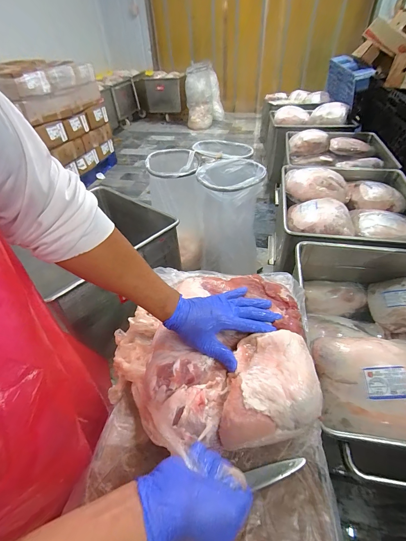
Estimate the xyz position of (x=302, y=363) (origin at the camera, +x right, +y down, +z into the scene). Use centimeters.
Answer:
(15.3, 14.4, 41.4)

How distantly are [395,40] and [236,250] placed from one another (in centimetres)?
137.2

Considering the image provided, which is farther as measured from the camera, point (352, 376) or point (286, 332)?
point (352, 376)

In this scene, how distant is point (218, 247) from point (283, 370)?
123.7cm

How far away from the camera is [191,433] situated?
0.39 meters

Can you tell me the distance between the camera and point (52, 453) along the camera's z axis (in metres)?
0.41

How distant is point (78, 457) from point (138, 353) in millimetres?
211

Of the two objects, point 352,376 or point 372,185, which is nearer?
point 352,376

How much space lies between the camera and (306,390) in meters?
0.39

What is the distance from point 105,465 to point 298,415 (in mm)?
343

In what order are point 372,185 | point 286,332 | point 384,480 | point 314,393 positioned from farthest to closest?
point 372,185
point 384,480
point 286,332
point 314,393

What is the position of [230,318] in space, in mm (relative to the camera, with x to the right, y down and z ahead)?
(46, 79, 448)

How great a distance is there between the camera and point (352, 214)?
1.19m

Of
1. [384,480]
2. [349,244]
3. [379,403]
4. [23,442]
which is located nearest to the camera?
[23,442]

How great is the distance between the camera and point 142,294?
40.8 cm

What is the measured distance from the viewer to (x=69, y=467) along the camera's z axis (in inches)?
18.60

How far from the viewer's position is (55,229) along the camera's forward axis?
31.1cm

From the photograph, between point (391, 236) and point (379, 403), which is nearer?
point (379, 403)

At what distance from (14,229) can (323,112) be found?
235.9 cm

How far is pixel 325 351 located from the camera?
0.76m

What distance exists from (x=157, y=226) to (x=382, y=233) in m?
1.01

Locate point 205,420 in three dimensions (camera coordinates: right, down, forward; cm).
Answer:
(0.4, 21.5, 38.6)

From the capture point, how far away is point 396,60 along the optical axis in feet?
4.59
